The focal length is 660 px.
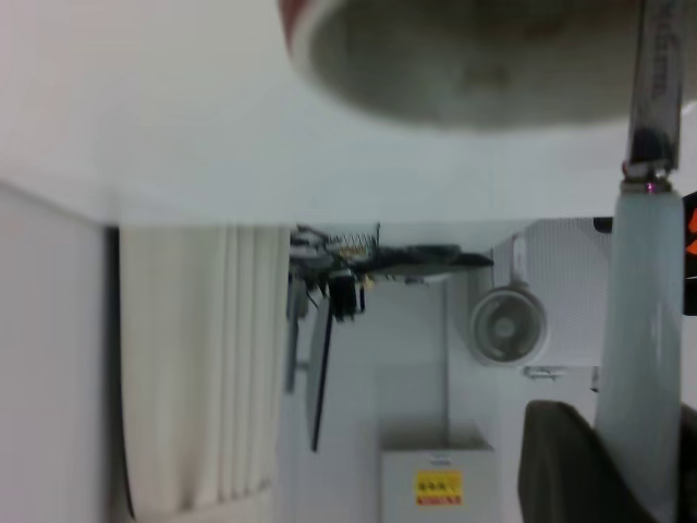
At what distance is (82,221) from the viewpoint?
698 mm

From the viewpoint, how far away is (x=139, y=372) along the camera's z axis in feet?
2.438

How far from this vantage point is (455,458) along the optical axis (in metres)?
2.872

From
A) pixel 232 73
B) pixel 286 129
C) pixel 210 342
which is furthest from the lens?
pixel 210 342

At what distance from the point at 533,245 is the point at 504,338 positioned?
0.365 m

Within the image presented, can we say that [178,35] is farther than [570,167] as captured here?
No

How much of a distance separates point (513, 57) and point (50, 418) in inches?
24.09

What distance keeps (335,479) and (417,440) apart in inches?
15.71

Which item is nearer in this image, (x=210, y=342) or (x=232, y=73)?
(x=232, y=73)

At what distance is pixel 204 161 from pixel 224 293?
0.279m

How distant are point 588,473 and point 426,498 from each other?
9.755 ft

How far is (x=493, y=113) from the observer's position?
0.143 meters

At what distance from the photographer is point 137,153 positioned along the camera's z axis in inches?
18.36

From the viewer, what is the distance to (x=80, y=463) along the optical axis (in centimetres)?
70.2

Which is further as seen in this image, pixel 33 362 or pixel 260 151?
pixel 33 362

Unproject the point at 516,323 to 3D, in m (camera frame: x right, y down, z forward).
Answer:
(0.641, 0.206, 2.448)

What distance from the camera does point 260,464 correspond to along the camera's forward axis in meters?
0.776

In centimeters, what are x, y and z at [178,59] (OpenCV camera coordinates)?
(-7.7, -9.8, 31.4)

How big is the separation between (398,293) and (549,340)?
70.2 centimetres

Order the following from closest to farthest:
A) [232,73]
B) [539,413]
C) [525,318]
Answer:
[539,413]
[232,73]
[525,318]

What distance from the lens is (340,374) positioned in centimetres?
290.6

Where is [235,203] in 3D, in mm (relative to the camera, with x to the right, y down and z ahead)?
(-102, -61, 633)

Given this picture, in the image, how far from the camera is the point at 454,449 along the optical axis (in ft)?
9.417
